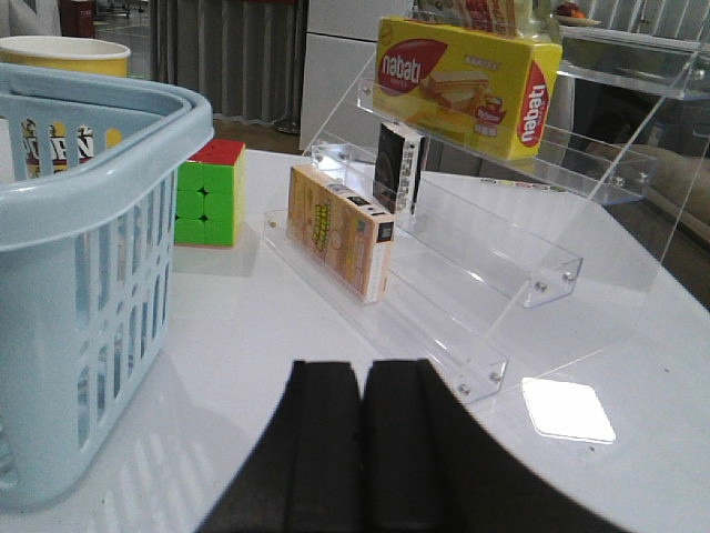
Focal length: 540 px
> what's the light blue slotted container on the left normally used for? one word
Storage
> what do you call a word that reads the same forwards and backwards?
It's called a palindrome.
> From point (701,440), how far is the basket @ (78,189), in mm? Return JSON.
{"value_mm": 425}
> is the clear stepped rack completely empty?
No, there are boxes sitting on it.
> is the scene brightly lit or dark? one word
Bright
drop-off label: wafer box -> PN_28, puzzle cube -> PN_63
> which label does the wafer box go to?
The wafer box goes to PN_28.
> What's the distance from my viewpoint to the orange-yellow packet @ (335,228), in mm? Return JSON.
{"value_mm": 513}
